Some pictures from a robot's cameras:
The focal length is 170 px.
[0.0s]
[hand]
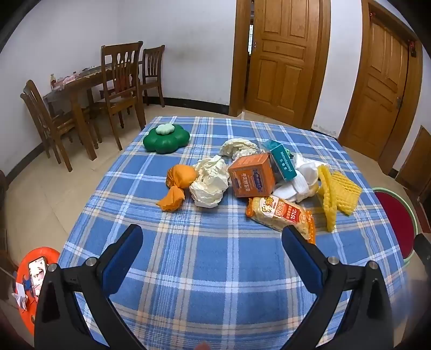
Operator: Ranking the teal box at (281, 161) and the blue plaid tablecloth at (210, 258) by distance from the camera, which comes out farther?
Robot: The teal box.
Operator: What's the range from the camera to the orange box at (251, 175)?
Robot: 20.0 cm.
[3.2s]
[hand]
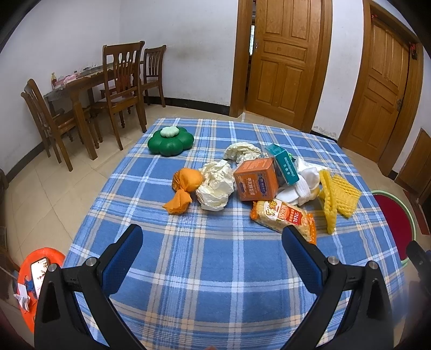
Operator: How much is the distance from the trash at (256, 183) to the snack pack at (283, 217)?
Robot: 5.7 cm.
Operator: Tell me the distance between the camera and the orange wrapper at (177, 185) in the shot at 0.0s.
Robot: 21.6 cm.
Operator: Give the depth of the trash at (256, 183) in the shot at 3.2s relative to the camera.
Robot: 20.8 cm.
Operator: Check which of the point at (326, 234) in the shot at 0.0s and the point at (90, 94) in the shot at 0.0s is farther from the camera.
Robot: The point at (90, 94) in the shot at 0.0s.
